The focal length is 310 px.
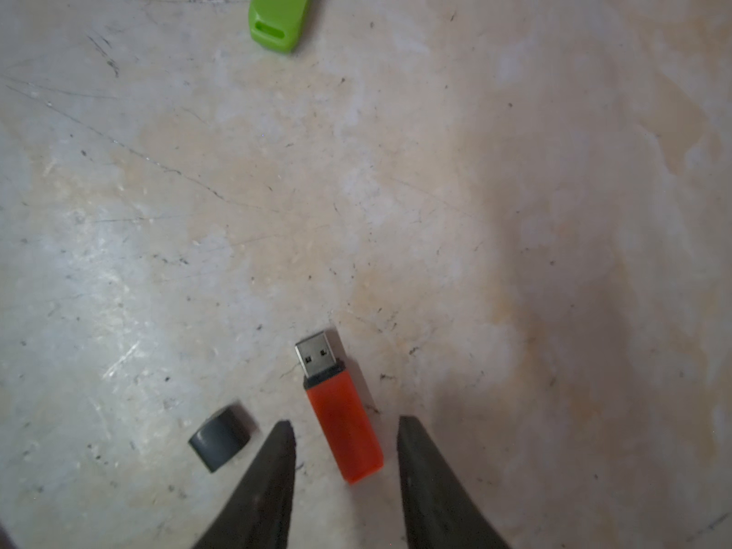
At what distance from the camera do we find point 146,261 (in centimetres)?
10.9

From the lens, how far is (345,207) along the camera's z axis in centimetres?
12.2

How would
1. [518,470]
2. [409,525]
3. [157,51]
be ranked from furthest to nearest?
[518,470] > [157,51] > [409,525]

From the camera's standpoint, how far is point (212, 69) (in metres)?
0.112

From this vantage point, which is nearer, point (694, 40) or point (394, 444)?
point (394, 444)

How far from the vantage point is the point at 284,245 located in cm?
11.8

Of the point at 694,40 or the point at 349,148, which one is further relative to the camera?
the point at 694,40

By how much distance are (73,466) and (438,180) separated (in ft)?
0.564

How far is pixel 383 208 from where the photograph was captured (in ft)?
0.408

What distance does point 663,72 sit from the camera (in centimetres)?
14.6

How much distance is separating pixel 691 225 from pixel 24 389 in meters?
0.281

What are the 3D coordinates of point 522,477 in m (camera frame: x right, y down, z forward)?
(0.066, 0.081, 0.138)

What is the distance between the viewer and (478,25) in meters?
0.130

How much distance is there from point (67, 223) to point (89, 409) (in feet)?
0.211

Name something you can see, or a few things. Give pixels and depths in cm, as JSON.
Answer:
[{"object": "table", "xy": [376, 190], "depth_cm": 12.4}, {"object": "uncapped orange usb drive", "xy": [345, 440], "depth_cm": 11.6}]

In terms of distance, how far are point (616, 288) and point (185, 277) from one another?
0.181 m

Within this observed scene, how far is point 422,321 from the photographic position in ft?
0.422

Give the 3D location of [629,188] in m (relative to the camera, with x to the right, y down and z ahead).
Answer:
(0.115, -0.035, 0.144)
